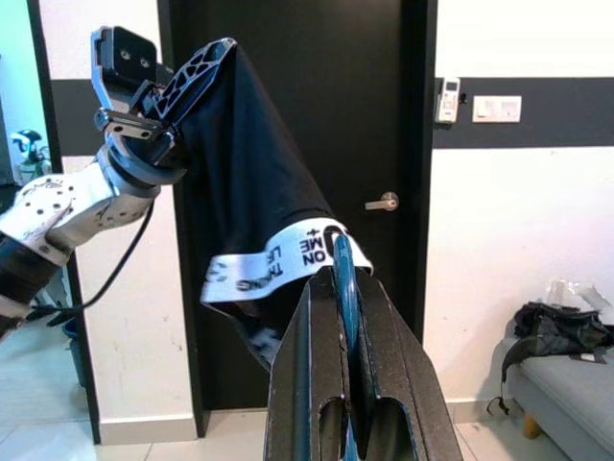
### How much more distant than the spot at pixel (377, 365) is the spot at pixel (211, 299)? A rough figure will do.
16cm

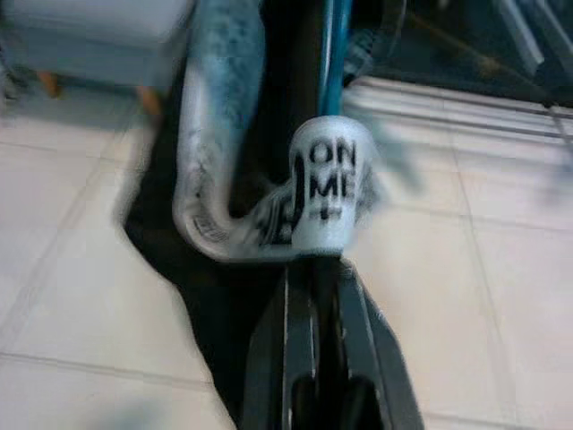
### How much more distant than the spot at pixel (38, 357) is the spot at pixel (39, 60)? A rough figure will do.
16cm

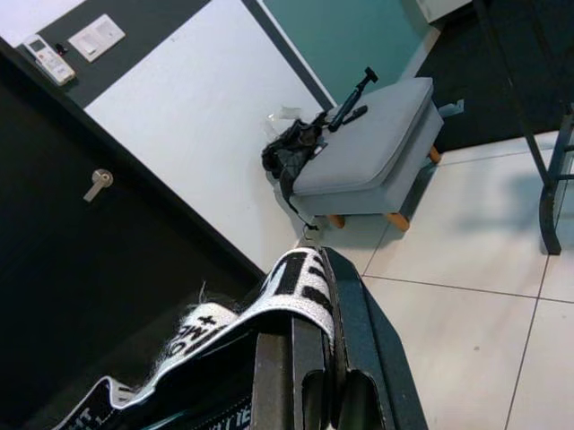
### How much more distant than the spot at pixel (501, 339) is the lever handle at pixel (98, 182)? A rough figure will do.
33cm

